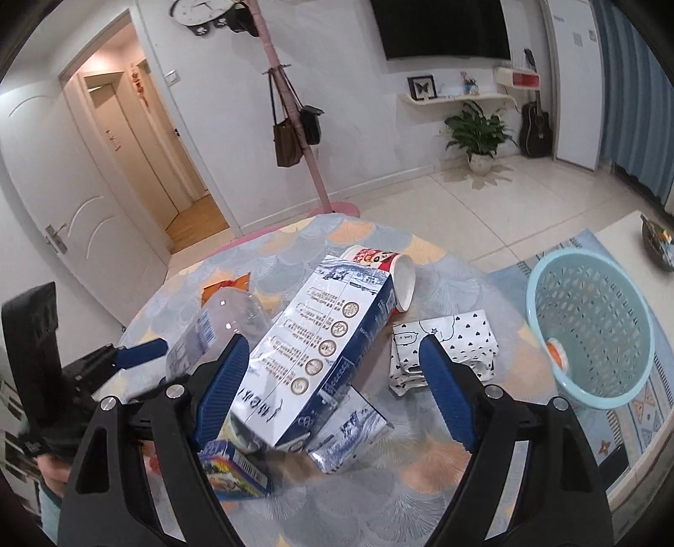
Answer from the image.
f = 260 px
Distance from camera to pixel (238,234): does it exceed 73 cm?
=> yes
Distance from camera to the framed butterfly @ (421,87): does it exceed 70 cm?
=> yes
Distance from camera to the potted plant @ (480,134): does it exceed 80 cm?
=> yes
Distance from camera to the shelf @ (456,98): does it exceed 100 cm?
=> yes
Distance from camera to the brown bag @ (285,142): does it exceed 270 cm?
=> no
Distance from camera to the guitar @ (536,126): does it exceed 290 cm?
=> no
